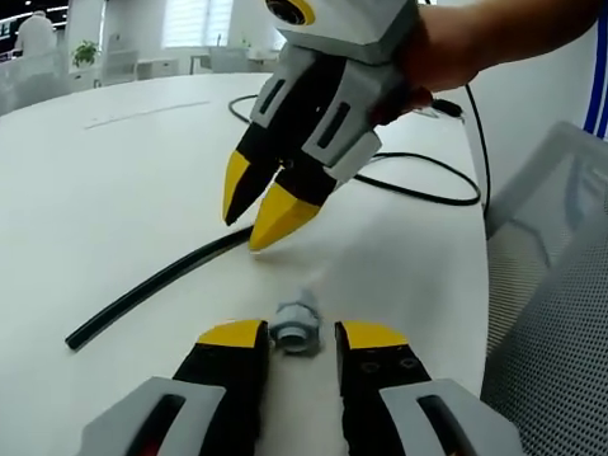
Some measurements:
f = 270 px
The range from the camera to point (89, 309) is 4.4 inches.
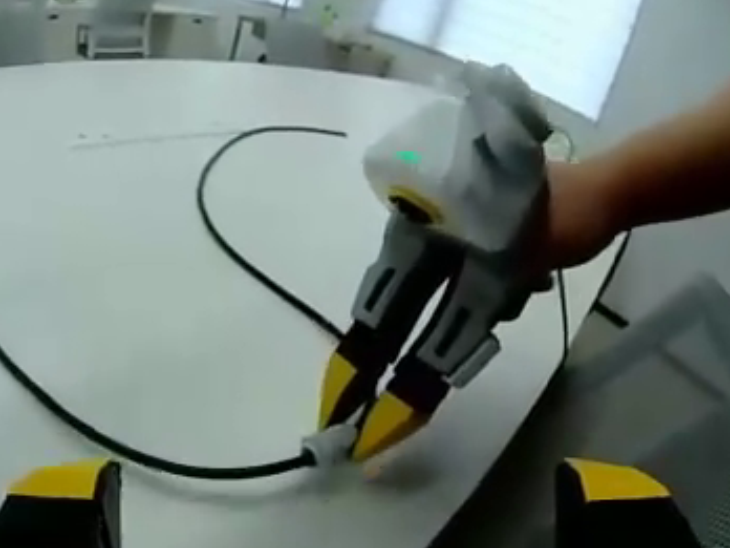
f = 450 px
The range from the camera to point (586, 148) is 86.7 inches.
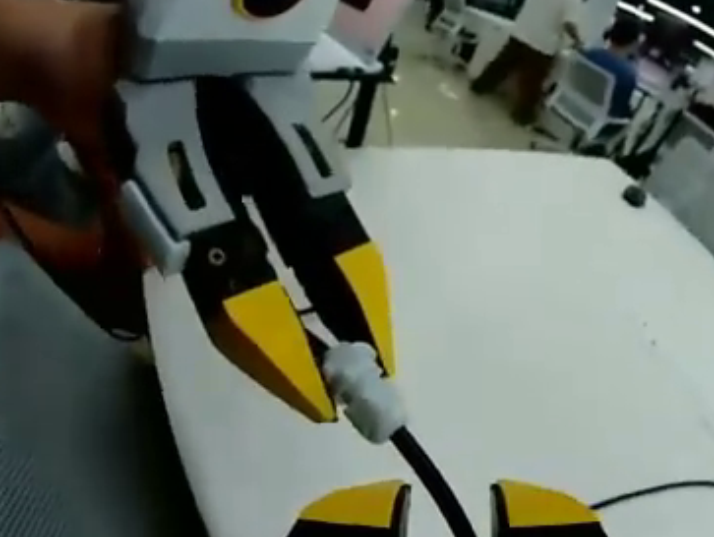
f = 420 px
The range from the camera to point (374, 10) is 22.0 inches.
